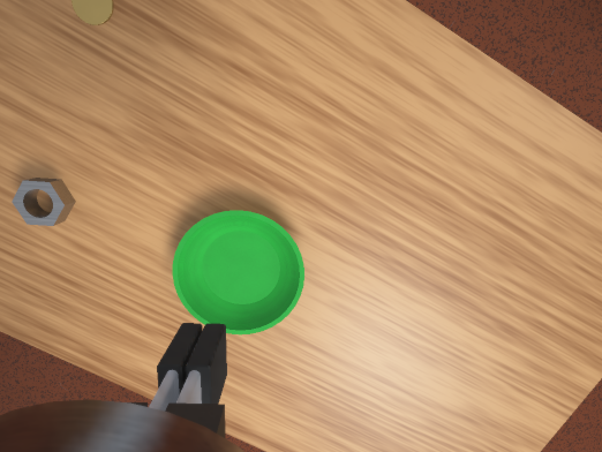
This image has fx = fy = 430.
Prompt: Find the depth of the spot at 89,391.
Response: 0.293 m from the camera.

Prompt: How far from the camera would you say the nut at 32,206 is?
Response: I'd estimate 0.257 m.

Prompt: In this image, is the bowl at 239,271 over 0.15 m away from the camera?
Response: Yes

